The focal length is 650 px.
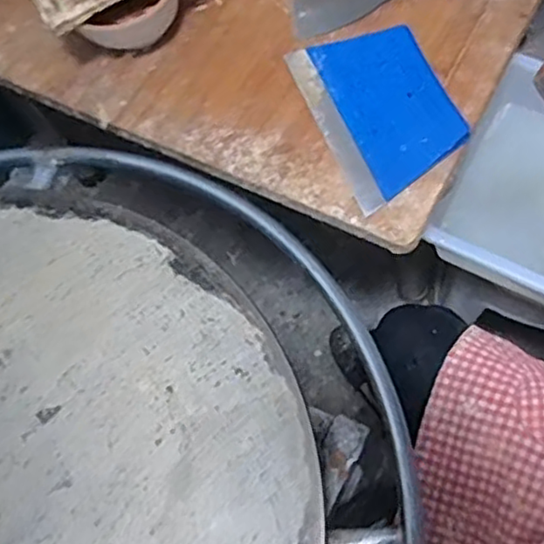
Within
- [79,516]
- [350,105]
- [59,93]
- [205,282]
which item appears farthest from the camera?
[59,93]

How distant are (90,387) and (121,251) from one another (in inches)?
4.54

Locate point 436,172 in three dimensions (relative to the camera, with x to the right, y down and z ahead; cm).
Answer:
(15.1, -9.1, 58.1)

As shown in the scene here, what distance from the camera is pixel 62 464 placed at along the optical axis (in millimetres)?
528

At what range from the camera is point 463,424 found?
56.4 centimetres

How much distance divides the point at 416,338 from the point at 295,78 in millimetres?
280

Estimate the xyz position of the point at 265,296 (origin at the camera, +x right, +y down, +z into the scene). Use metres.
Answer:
(-0.005, 0.044, 1.204)

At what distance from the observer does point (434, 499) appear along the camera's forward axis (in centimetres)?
57.7

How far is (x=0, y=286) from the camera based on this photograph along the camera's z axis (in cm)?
59.5

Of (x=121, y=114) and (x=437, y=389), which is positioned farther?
(x=121, y=114)

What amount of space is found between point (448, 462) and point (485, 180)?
0.36m

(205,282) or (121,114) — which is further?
(121,114)

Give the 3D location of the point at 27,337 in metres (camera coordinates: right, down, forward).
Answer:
(-0.193, 0.053, 0.572)

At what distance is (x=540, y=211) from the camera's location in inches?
29.90

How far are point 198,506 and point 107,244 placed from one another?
23.2 centimetres

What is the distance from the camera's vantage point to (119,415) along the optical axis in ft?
1.75

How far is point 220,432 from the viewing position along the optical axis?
51.3 centimetres

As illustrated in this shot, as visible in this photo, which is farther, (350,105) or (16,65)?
(16,65)

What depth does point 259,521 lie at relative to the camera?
0.48 m

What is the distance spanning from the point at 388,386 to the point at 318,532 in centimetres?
13.1

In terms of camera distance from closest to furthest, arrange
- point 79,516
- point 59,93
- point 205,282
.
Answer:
1. point 79,516
2. point 205,282
3. point 59,93

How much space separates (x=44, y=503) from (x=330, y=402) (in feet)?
2.01

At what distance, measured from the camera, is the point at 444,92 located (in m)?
0.59
